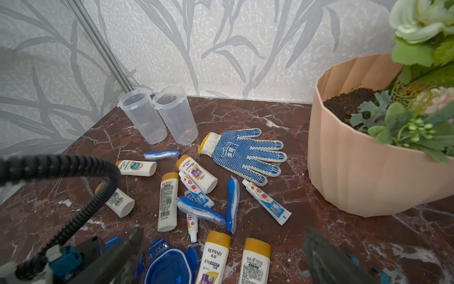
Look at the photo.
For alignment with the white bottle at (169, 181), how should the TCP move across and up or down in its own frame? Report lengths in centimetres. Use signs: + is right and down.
(-12.4, 15.1)
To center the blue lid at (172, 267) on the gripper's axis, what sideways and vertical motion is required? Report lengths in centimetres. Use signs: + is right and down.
(-8.7, 21.8)
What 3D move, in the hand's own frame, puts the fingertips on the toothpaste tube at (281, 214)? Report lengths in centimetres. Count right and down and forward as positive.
(10.9, 15.4, 14.7)
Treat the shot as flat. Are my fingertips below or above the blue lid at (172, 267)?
above
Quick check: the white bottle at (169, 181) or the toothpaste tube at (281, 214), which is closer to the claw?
toothpaste tube
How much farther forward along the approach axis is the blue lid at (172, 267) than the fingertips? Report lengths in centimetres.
9.5
